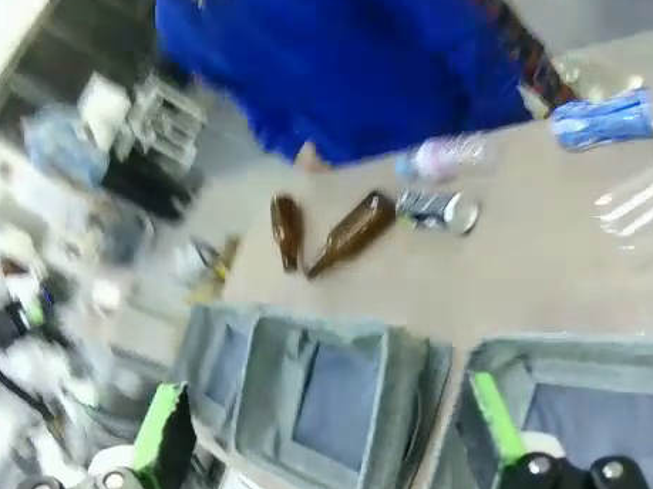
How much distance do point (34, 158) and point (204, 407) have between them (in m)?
3.320

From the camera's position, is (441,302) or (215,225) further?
(215,225)

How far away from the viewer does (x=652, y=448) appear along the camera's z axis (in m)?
0.359

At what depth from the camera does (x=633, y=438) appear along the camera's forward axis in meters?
0.377

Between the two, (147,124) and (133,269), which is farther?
(147,124)

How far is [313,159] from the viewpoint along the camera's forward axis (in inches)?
41.06

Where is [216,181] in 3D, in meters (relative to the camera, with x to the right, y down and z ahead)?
(-0.903, -0.523, 4.155)

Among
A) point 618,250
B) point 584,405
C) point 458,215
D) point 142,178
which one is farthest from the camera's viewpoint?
point 142,178

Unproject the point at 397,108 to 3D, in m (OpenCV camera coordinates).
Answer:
(0.123, -0.233, 0.855)

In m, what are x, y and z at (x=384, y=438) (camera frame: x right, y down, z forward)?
(0.063, 0.208, 0.522)

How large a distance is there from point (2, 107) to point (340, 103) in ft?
16.010

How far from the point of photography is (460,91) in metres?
0.851

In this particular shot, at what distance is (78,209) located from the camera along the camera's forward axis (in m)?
4.105

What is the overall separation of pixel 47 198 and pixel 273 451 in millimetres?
4032

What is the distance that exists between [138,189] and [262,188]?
4.575 feet

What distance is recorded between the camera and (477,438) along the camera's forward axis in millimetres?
119

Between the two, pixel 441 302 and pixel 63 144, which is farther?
pixel 63 144

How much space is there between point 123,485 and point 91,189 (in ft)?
13.992

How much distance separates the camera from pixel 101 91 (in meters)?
4.164

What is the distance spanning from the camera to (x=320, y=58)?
31.05 inches

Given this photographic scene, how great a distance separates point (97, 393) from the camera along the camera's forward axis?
2.051 m

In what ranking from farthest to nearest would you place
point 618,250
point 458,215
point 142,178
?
point 142,178 > point 458,215 > point 618,250

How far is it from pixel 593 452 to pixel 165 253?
4175mm
